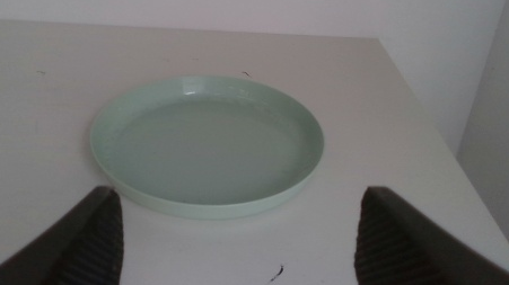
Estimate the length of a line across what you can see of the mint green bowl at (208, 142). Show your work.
Actual size ~ 18.0 cm
Opposite edges: (91, 148), (322, 148)
Size in the image = 322 - 91 = 231 px
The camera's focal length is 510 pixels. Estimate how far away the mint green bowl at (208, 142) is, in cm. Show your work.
Depth = focal length * actual size / size in the image = 510 * 18.0 / 231 = 39.7 cm
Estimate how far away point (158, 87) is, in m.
0.480
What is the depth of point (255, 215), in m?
0.354
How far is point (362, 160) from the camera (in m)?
0.420
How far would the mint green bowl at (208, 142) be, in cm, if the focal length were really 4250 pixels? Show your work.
Depth = focal length * actual size / size in the image = 4250 * 18.0 / 231 = 331.2 cm
